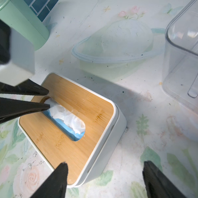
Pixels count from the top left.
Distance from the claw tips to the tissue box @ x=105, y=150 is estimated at 7 centimetres.
